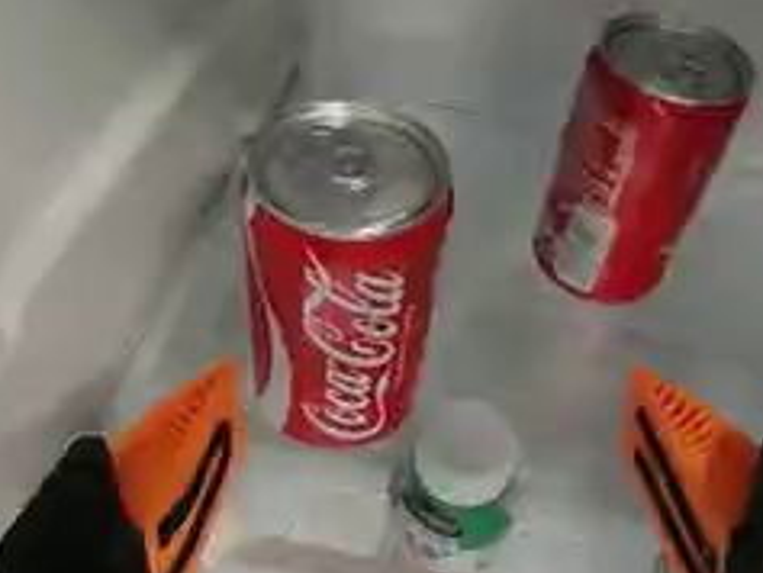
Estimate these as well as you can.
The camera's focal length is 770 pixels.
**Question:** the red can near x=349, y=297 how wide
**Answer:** ~5.2 cm.

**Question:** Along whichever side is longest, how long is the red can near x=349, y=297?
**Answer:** ~11.1 cm.

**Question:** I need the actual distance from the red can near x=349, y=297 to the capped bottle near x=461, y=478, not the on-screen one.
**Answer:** ~12.6 cm.

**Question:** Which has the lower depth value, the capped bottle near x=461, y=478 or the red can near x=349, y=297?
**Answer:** The red can.

